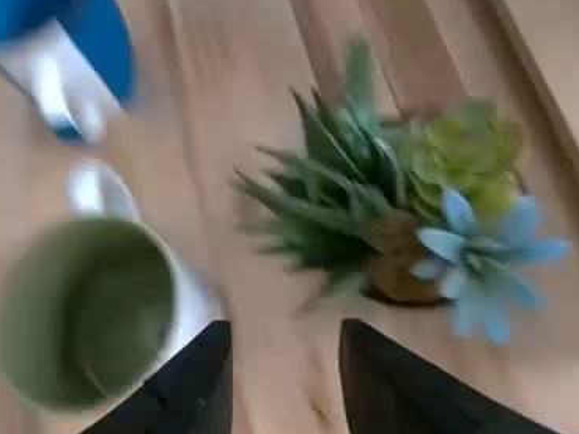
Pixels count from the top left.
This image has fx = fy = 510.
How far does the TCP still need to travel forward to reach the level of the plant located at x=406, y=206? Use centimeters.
11.8 cm.

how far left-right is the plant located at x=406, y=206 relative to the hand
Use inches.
2.4 in right.

